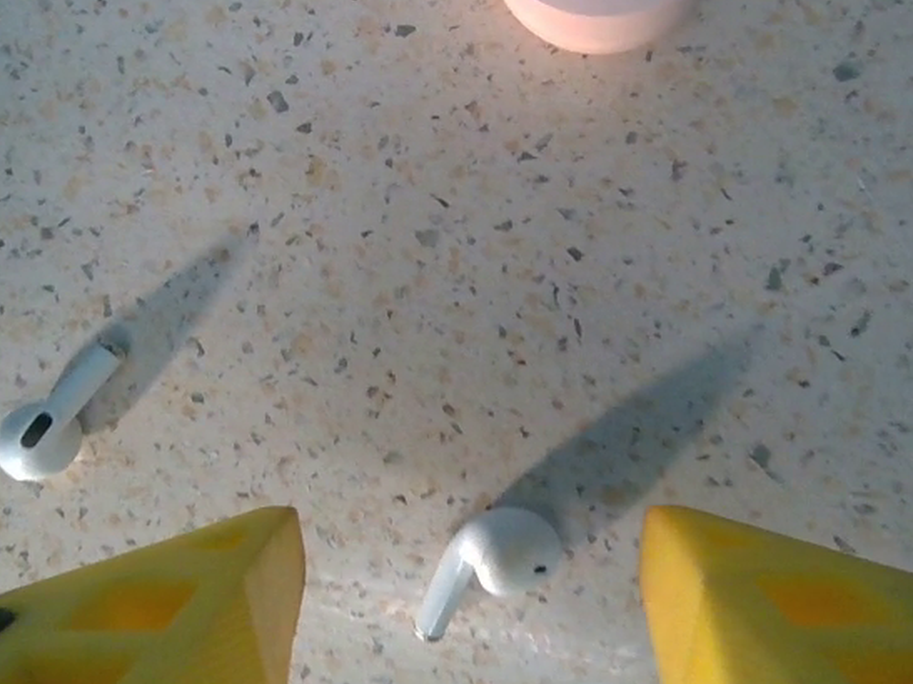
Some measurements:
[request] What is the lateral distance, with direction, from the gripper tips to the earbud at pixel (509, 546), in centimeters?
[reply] Right: 0.7 cm
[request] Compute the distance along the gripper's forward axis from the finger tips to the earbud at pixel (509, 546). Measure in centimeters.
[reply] About 1.5 cm
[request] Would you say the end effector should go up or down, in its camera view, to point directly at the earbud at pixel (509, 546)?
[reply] Down
